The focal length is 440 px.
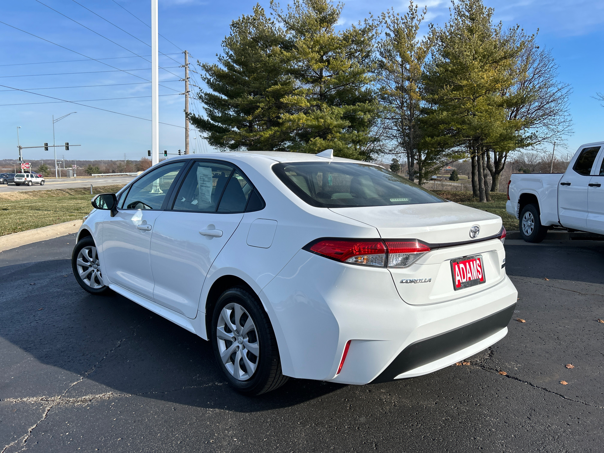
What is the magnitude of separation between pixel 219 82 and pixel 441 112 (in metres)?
14.6

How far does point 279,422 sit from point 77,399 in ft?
4.57

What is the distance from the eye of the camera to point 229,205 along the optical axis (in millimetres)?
3123

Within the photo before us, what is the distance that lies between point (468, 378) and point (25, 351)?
3.58 metres

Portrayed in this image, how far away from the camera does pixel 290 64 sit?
2650 centimetres

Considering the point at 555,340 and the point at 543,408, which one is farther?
the point at 555,340

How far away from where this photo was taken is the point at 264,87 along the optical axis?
26672 mm

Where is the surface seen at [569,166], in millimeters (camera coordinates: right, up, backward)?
(4772, 1073, -7828)

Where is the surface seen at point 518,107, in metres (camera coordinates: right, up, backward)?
(14.05, 7.77, -28.56)

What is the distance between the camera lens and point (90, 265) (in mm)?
5086

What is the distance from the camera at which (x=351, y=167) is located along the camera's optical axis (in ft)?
11.9

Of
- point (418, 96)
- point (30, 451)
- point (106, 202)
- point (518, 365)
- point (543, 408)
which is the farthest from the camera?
point (418, 96)

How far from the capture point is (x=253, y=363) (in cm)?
286

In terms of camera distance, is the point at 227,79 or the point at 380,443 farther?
the point at 227,79

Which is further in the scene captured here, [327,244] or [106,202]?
[106,202]

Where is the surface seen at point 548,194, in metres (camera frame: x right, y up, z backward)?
(4.57, 0.60, -8.14)

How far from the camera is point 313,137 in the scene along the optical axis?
1051 inches

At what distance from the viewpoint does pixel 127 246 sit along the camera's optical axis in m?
4.11

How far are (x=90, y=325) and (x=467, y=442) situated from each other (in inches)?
137

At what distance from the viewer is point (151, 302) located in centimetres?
381

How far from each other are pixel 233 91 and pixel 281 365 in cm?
2830

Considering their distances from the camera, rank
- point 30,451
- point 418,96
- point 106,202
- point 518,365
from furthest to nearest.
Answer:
1. point 418,96
2. point 106,202
3. point 518,365
4. point 30,451

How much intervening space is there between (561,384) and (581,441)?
74 cm
